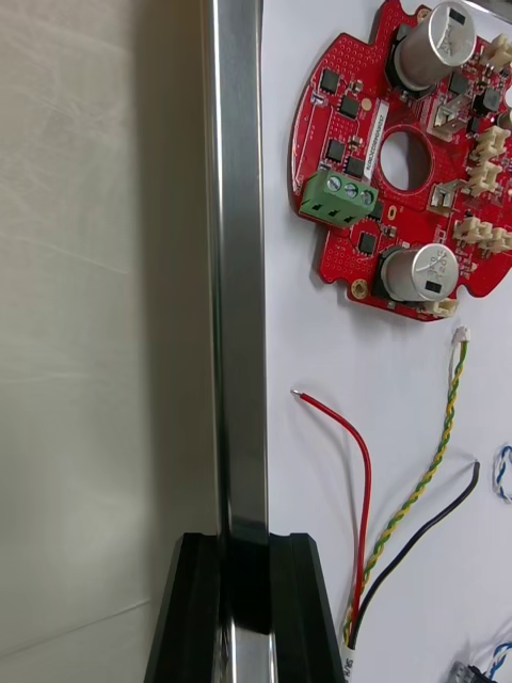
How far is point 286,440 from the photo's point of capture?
0.175m

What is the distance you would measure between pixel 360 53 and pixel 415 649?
0.928 feet

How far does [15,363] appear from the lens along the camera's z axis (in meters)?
0.129

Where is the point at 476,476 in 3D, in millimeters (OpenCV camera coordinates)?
(121, 71, 220)

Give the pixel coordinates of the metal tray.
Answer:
(237,267)

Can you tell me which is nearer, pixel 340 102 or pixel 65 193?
pixel 65 193

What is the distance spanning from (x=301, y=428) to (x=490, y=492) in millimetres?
128

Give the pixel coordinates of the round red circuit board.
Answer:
[341, 139]

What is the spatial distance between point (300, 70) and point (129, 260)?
100 millimetres

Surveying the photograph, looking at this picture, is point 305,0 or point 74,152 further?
point 305,0

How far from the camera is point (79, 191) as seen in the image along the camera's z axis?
0.132 meters

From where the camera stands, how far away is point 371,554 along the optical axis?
0.651ft

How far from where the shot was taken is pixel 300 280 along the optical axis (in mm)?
171

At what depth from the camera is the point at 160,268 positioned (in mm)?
145

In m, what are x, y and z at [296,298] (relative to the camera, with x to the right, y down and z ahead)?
(0.020, -0.017, 0.171)

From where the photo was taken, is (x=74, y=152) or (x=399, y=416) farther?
(x=399, y=416)

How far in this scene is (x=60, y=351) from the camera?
0.134 metres

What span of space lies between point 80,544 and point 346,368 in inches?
4.81

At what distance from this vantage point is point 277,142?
161mm
